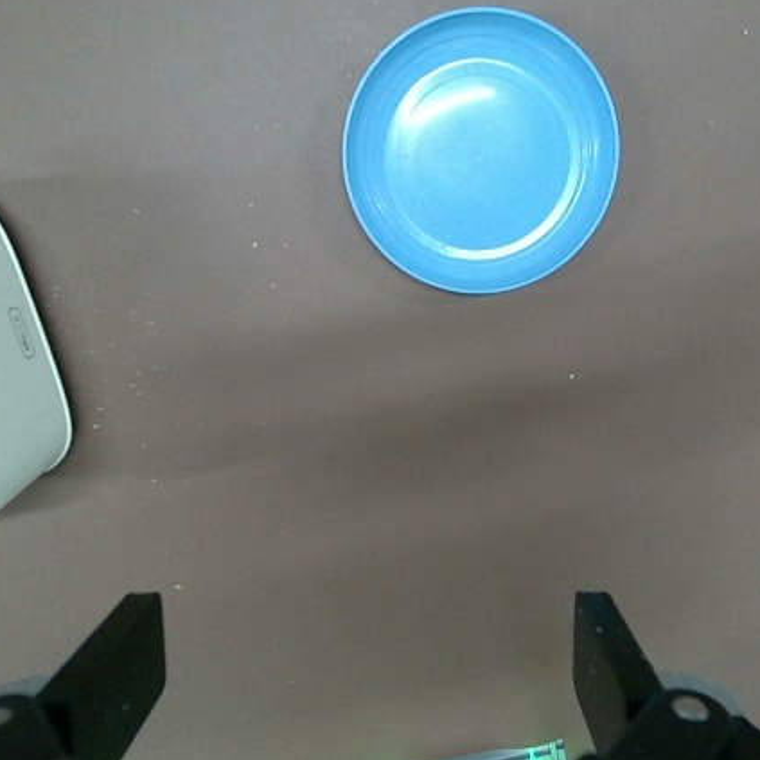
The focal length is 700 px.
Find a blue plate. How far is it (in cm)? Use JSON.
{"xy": [478, 142], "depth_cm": 50.7}
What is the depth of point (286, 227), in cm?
52.4
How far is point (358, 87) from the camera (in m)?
0.50
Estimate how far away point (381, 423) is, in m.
0.56
